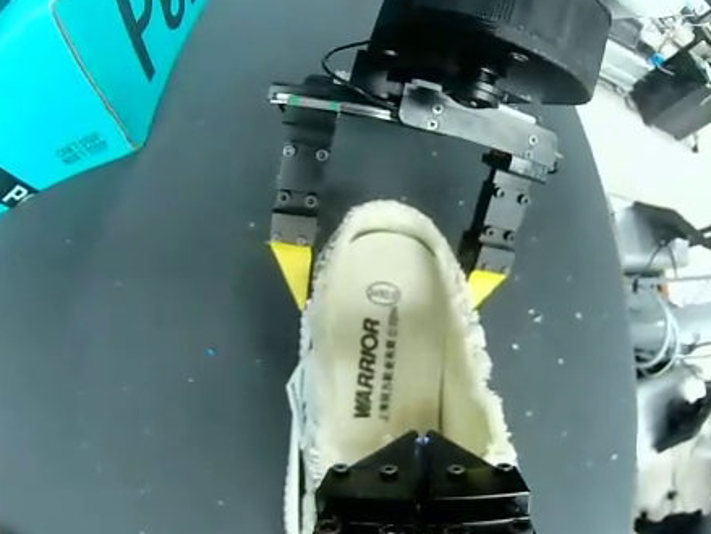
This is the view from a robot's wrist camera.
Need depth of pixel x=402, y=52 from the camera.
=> roughly 9.1 cm
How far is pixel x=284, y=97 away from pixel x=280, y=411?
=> roughly 16.0 cm
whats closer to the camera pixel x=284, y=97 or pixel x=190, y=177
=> pixel x=284, y=97
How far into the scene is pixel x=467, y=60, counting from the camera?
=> roughly 8.3 cm
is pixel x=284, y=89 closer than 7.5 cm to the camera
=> no
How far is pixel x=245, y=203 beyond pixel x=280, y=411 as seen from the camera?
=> roughly 2.9 cm
